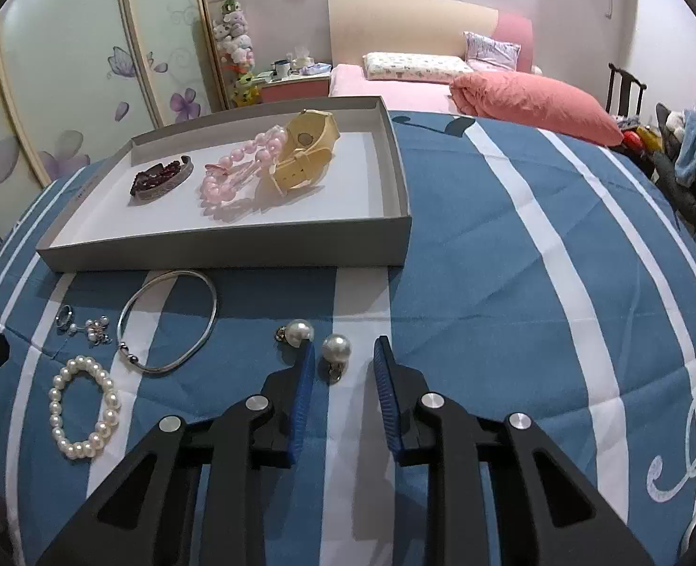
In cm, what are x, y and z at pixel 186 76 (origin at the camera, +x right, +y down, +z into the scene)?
(-102.2, -129.5, 127.8)

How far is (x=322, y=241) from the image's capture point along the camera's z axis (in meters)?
0.143

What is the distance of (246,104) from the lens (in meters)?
1.702

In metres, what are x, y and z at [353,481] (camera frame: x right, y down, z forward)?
(0.003, 0.078, 0.095)

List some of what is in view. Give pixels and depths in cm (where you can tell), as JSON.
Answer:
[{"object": "pink quilt", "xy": [530, 97], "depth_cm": 74.0}, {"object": "grey tray", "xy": [223, 250], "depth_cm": 14.9}, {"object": "silver bangle", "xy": [168, 319]}, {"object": "pink bead bracelet", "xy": [241, 167]}, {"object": "pearl bracelet", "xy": [83, 406]}, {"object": "ring", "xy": [64, 318]}]

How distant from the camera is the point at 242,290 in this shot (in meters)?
0.154

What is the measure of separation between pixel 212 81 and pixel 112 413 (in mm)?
2332

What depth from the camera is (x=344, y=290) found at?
0.496 ft

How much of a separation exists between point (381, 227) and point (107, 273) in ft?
0.680

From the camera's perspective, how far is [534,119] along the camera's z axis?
2.507 feet

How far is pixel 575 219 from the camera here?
181 millimetres

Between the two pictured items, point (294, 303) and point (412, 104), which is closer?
point (294, 303)

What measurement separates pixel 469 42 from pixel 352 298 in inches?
84.91

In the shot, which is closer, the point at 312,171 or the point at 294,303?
the point at 294,303

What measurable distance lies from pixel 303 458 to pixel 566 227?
0.229 metres

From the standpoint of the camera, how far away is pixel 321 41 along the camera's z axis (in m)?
1.501

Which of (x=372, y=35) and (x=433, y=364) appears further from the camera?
(x=372, y=35)

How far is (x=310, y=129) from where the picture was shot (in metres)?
0.224
